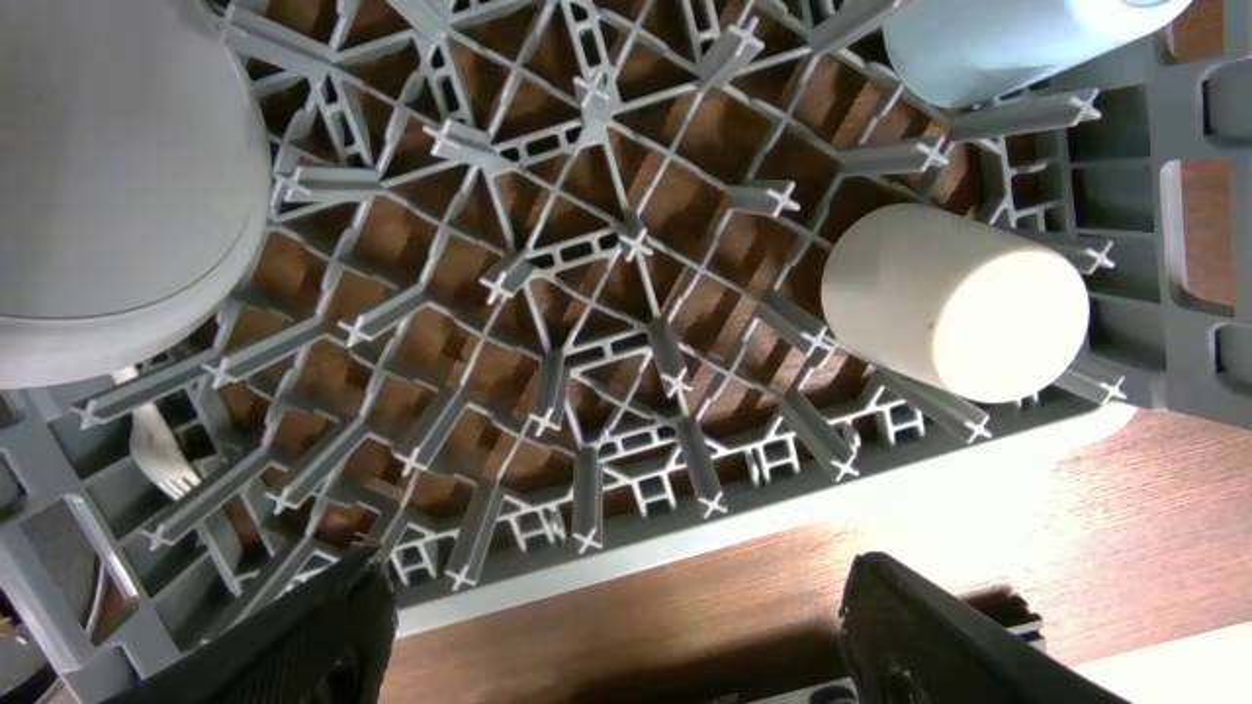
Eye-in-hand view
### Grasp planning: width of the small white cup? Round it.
6 cm

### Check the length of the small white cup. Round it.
10 cm

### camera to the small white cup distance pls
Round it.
22 cm

